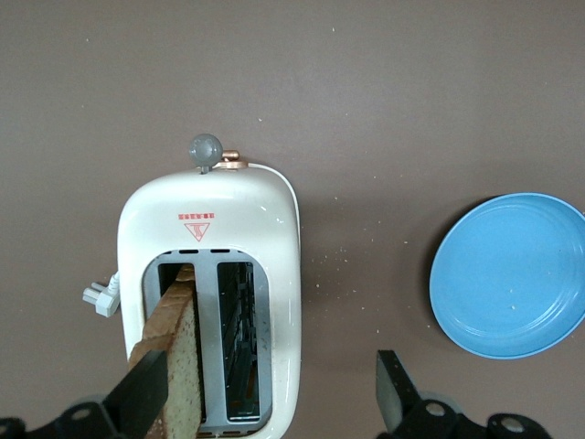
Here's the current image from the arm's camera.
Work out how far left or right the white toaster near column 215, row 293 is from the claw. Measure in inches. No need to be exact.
2 inches left
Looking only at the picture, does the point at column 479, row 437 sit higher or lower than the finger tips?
lower
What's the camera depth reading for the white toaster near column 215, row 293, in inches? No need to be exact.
10 inches
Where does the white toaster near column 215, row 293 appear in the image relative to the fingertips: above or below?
above
